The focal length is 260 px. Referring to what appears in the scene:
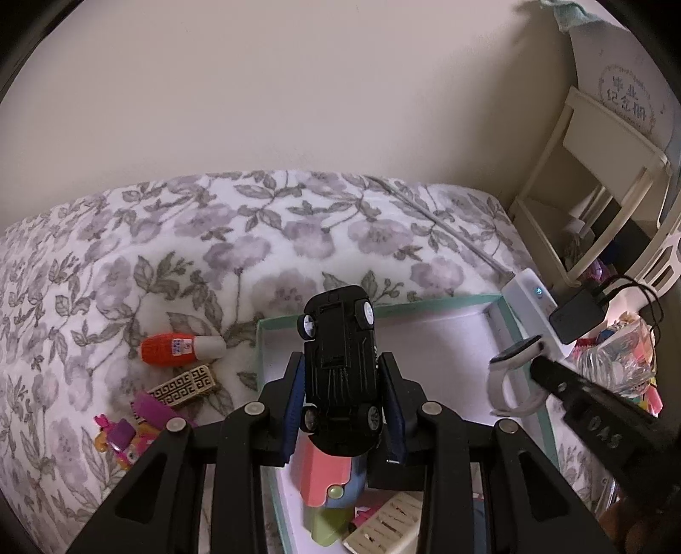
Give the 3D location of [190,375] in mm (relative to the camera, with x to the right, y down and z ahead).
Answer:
(-110, 61, 165)

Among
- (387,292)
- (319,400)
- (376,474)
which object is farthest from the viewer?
(387,292)

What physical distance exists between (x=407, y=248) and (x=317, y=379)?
211mm

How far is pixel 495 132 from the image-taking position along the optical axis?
12.24 inches

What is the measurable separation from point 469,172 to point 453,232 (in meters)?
0.17

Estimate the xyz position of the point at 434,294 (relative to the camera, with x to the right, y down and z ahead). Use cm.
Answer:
(9.5, 0.2, 25.0)

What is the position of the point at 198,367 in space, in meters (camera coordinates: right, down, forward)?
(-0.105, 0.056, 0.169)

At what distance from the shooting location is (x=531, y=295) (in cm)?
23.3

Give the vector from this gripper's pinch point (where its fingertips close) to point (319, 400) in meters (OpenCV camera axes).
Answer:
(-0.008, 0.009, -0.029)

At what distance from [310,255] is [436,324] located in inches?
5.46

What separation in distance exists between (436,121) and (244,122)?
0.906 feet

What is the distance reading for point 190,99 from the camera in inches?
9.49

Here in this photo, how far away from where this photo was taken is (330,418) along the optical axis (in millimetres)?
97

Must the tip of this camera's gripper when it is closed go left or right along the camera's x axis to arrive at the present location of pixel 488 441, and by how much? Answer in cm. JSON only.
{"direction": "right", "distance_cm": 4.8}

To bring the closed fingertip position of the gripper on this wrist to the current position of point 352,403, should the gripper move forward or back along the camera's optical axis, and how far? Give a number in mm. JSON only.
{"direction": "back", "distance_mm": 35}

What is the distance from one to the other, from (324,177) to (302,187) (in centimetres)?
3.8

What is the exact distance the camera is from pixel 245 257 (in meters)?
0.25

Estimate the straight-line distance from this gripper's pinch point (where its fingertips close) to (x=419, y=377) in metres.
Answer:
0.10

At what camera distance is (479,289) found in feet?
0.86

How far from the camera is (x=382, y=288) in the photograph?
24.7 centimetres

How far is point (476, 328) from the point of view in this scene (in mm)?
232

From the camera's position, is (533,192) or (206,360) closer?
(206,360)

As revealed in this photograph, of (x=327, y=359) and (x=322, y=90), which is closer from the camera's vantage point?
(x=327, y=359)

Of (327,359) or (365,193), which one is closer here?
(327,359)

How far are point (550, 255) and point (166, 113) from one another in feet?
2.09

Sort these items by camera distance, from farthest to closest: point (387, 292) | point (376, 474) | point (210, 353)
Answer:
point (387, 292)
point (210, 353)
point (376, 474)

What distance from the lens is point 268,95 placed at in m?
0.26
